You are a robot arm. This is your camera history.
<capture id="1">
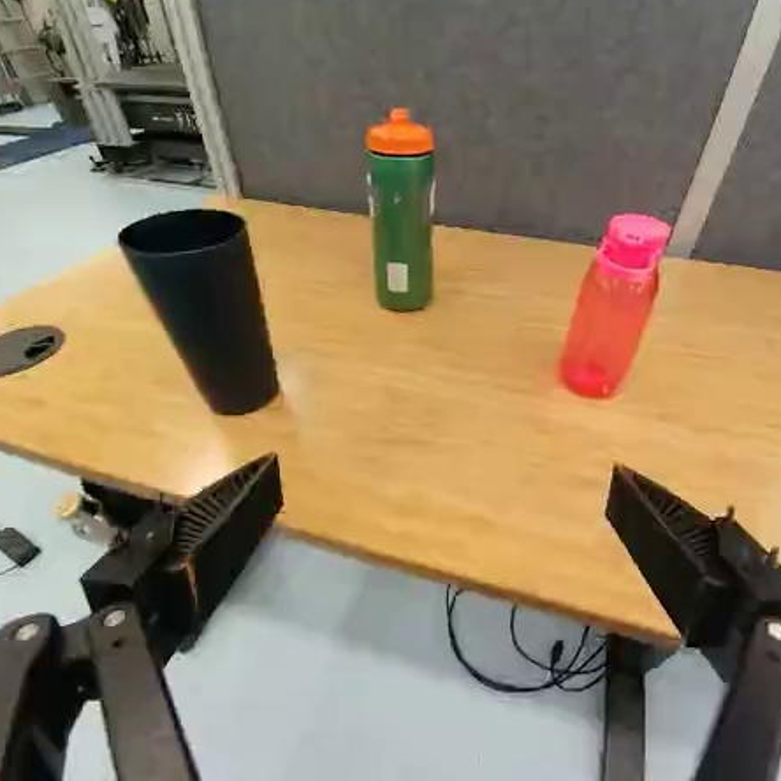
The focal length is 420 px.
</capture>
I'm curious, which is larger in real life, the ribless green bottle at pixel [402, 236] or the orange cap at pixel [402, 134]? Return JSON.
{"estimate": "ribless green bottle"}

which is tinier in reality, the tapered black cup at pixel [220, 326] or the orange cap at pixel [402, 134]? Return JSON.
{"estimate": "orange cap"}

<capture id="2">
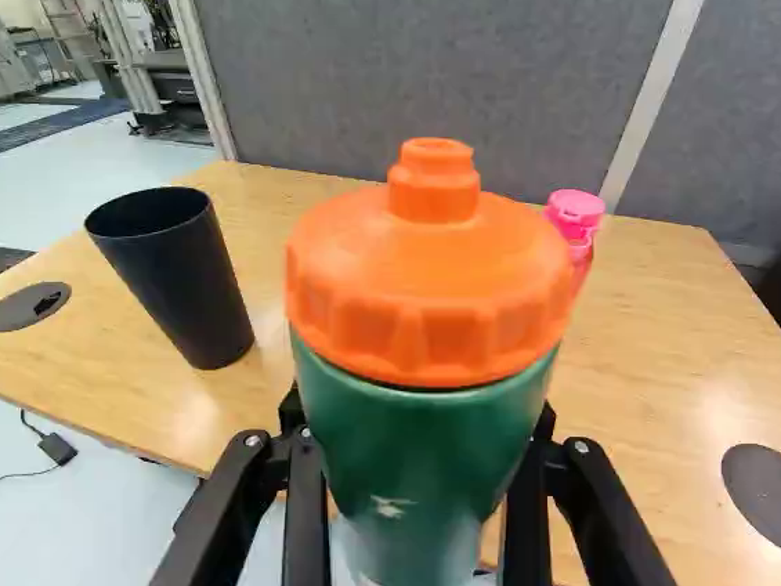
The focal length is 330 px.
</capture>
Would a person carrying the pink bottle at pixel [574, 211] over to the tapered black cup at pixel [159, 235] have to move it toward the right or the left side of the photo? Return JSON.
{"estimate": "left"}

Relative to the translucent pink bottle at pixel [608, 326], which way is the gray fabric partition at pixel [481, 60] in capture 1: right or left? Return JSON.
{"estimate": "left"}

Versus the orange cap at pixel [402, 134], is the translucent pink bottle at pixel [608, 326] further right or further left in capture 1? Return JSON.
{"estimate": "right"}

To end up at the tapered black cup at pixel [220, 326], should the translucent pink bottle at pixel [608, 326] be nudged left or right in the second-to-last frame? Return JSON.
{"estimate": "left"}

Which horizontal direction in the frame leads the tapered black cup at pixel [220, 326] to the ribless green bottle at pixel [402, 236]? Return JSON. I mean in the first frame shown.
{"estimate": "right"}

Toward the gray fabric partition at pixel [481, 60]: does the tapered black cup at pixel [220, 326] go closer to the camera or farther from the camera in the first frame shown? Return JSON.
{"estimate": "farther"}

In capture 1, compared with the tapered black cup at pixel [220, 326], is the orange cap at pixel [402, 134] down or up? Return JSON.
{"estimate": "up"}

